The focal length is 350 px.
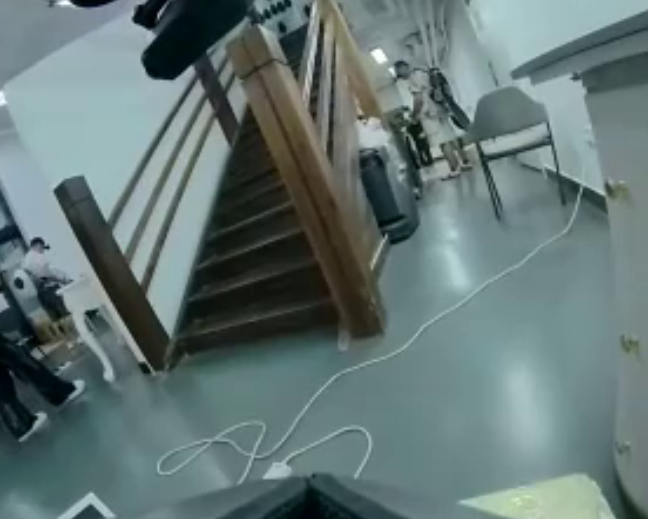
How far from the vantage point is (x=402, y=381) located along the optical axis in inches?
44.88

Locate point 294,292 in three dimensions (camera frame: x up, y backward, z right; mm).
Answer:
(-185, -1987, -166)

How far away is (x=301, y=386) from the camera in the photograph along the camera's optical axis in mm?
1359

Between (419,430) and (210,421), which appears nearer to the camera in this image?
(419,430)

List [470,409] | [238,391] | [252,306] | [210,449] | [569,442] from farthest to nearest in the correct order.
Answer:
[252,306]
[238,391]
[210,449]
[470,409]
[569,442]

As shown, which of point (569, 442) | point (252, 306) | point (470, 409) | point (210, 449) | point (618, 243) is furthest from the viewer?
point (252, 306)

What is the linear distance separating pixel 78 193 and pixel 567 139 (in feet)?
9.96

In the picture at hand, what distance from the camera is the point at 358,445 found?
0.93 metres

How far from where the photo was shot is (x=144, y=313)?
2.18 meters

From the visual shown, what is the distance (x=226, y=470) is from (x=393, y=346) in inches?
30.60

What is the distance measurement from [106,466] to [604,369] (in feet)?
6.31

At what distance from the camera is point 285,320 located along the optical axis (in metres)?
1.83

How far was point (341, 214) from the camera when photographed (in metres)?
1.36

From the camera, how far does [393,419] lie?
0.98m

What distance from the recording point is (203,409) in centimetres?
147.8

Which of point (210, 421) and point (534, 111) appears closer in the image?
point (210, 421)

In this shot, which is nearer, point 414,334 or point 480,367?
point 480,367

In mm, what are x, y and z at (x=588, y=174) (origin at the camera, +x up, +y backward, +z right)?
(502, -1746, 1481)

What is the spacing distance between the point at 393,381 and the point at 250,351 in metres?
1.00

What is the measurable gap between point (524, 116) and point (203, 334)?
91.57 inches

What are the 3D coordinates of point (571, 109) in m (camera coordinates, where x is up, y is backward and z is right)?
(0.839, -1.670, 1.339)

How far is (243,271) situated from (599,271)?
6.536 feet

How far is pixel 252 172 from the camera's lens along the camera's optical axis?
306.1cm
